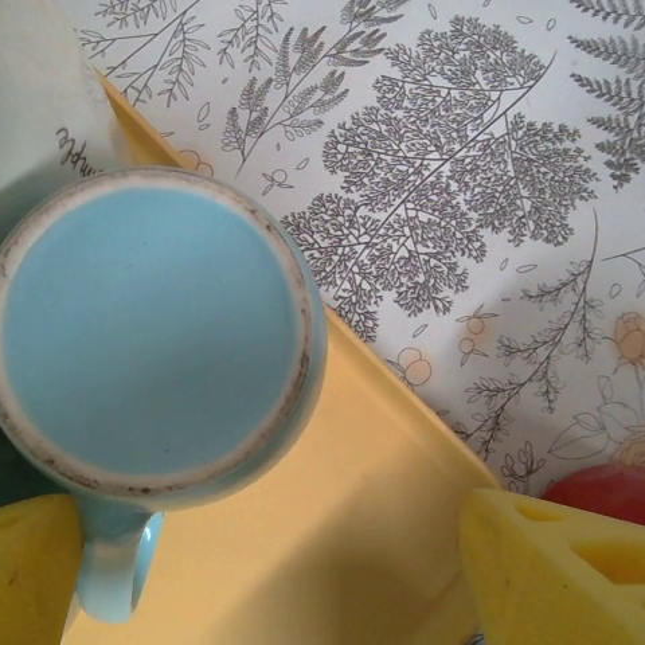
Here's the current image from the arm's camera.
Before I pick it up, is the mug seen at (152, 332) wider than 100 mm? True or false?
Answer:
false
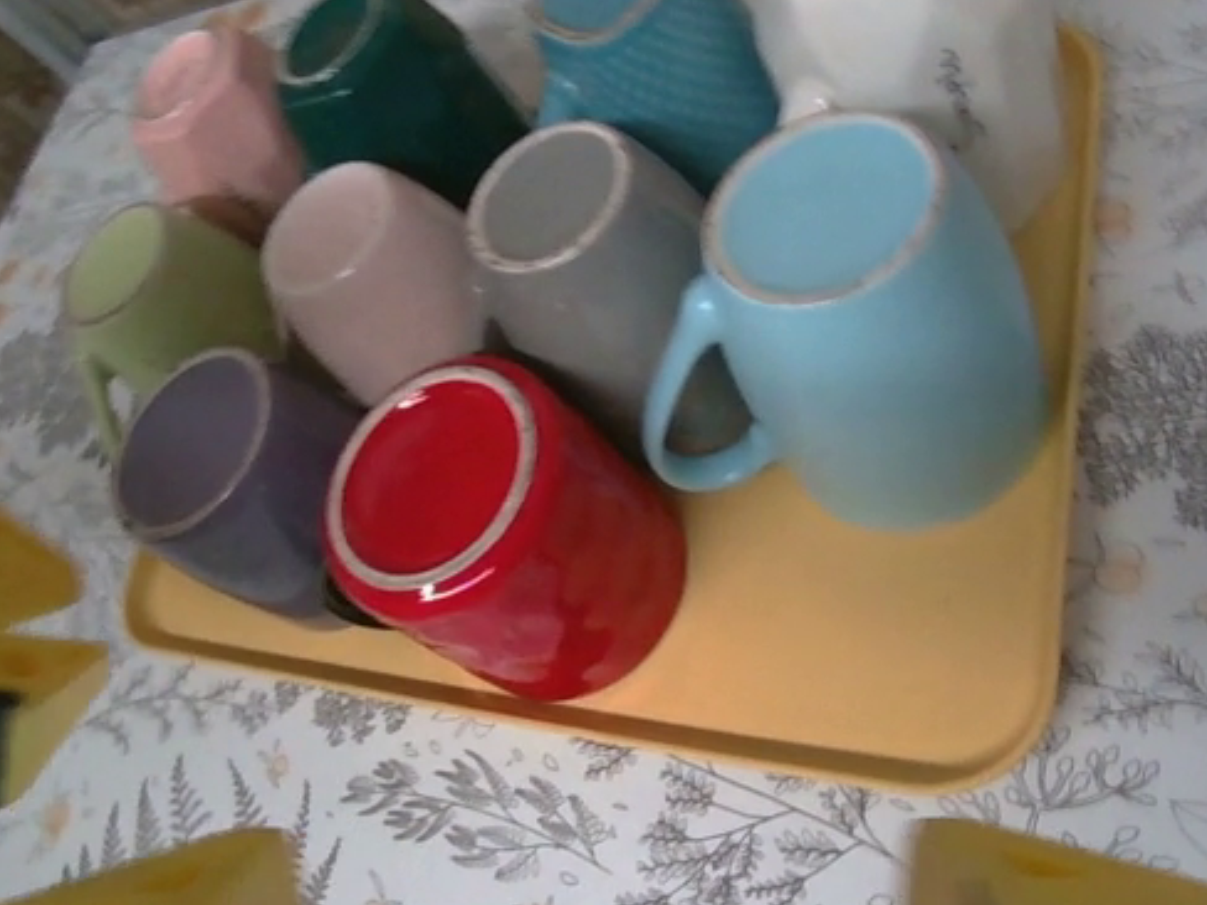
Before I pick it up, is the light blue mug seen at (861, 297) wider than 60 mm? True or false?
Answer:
true
